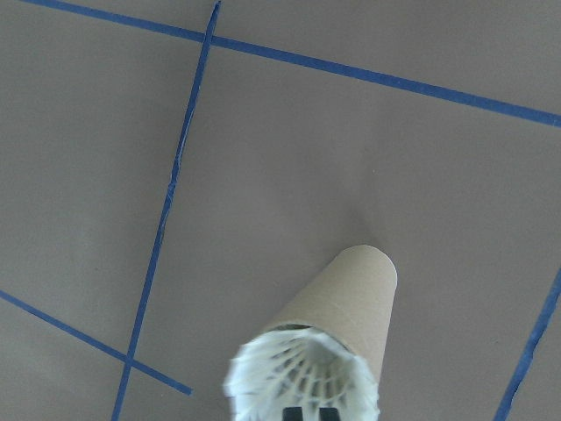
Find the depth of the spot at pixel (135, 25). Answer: 45.1 cm
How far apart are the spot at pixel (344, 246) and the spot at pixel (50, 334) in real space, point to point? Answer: 38.8 cm
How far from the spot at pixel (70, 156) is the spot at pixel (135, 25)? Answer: 16.8 cm
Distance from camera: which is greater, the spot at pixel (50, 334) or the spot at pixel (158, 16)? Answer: the spot at pixel (50, 334)
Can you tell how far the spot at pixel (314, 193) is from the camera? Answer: 40.0 cm
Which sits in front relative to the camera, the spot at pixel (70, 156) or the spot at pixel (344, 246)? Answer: the spot at pixel (344, 246)
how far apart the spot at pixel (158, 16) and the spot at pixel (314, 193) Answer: 25.6 cm
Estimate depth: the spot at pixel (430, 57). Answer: 35.8 cm
